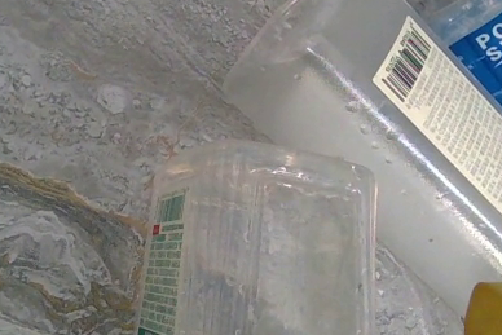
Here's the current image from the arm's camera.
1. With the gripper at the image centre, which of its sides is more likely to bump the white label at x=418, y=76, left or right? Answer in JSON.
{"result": "right"}
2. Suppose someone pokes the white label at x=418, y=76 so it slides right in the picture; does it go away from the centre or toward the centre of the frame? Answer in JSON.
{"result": "away from the centre"}
